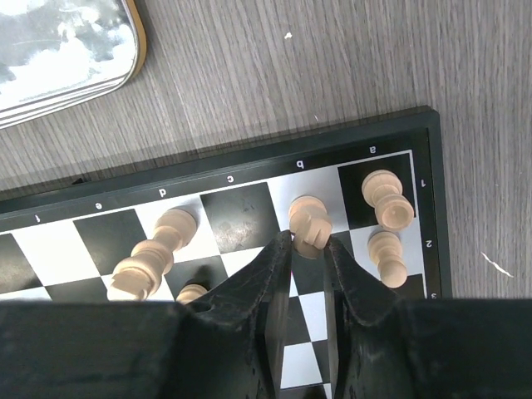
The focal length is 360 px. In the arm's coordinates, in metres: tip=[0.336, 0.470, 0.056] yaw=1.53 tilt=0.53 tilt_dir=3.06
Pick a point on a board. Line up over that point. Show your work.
Board: pixel (45, 243)
Spot straight below the gripper: (305, 241)
Error right in the picture ≈ -0.126 m
Error up in the picture ≈ -0.012 m
Picture right, in the arm's axes = (cos(yaw), sin(yaw)) = (cos(1.53), sin(1.53)) = (0.041, 0.999)
Picture up, in the arm's axes = (-sin(yaw), cos(yaw)) = (-0.999, 0.041)
Move = error right × picture right + error up × picture up = -0.126 × (0.041, 0.999) + (-0.012) × (-0.999, 0.041) = (0.007, -0.126) m
Target = tip + move = (0.336, 0.470) + (0.007, -0.126) = (0.343, 0.344) m
Distance to move = √(0.007² + (-0.126)²) = 0.126 m
Lined up before the move (within 0.02 m)? 0.126 ≥ 0.02, so no
